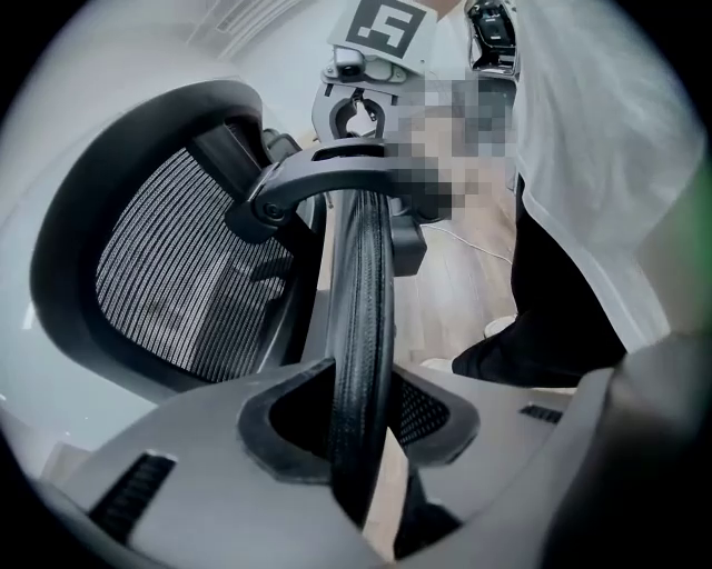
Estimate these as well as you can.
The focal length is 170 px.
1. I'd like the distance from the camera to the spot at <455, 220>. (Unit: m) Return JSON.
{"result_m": 0.980}
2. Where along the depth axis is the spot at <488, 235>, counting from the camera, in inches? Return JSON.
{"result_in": 32.9}
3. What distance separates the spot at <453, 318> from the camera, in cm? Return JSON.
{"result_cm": 76.7}
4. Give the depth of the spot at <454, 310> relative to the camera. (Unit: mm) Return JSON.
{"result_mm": 778}
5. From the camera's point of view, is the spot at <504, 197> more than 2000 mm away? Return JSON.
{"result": false}
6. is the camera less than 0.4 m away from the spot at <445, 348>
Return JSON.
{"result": false}
